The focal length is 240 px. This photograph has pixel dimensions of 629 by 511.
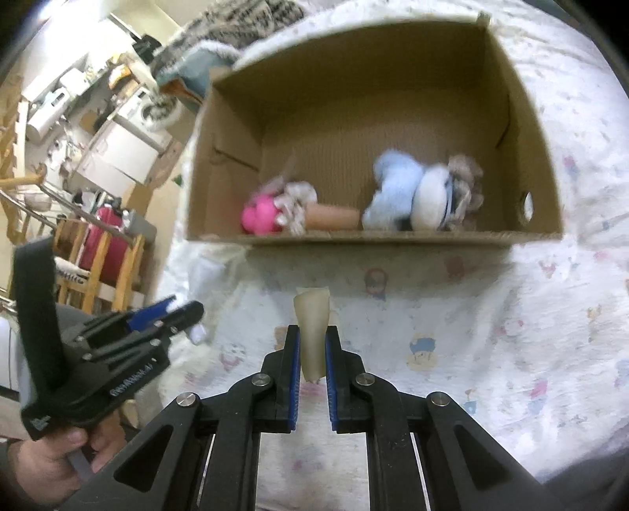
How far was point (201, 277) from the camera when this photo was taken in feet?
0.955

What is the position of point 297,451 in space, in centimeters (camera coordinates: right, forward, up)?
(-1.3, 15.9, -14.8)

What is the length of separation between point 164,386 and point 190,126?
0.846 meters

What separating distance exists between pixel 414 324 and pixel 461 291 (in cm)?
4.7

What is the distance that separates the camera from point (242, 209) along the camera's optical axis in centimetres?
27.2

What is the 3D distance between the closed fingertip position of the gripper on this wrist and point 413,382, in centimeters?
9.4

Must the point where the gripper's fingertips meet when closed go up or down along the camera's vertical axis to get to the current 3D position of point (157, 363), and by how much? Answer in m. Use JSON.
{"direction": "down", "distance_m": 0.020}

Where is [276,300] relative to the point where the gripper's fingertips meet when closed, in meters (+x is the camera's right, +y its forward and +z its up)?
(-0.037, 0.110, 0.009)

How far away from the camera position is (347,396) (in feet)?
0.237

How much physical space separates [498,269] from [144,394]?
44.6 centimetres

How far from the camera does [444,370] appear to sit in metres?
0.150

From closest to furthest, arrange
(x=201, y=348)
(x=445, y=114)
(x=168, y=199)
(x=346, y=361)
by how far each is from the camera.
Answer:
1. (x=346, y=361)
2. (x=445, y=114)
3. (x=201, y=348)
4. (x=168, y=199)

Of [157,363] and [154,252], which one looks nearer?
[157,363]

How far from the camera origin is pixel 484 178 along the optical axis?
6.79 inches

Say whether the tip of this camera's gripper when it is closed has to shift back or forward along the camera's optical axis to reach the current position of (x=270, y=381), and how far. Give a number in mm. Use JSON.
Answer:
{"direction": "back", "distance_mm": 52}

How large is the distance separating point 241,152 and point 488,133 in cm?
27.4

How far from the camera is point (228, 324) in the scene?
0.252 metres

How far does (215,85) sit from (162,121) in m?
0.746

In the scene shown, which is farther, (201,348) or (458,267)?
(201,348)

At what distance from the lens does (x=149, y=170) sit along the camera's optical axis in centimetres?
206.1

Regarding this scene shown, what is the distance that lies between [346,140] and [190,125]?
0.760 meters

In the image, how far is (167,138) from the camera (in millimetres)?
2151

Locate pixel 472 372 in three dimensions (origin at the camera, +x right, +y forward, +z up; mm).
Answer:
(116, 138, -73)

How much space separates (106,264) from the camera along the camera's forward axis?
3.976 ft

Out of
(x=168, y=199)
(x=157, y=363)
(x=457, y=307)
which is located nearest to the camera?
(x=157, y=363)

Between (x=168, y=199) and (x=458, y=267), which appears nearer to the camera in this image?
(x=458, y=267)

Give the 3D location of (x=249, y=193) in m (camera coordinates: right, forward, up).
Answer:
(-0.078, 0.282, 0.097)
